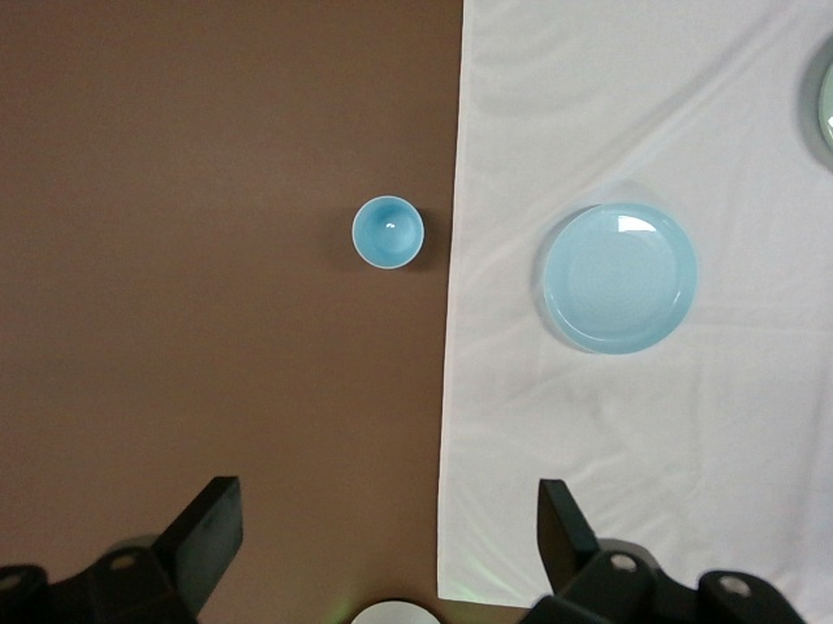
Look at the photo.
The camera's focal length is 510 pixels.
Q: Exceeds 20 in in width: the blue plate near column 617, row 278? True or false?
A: false
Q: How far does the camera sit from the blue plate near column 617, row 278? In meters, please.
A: 0.616 m
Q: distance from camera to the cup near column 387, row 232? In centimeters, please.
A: 60.9 cm
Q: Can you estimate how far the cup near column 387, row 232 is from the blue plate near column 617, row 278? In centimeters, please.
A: 28.7 cm
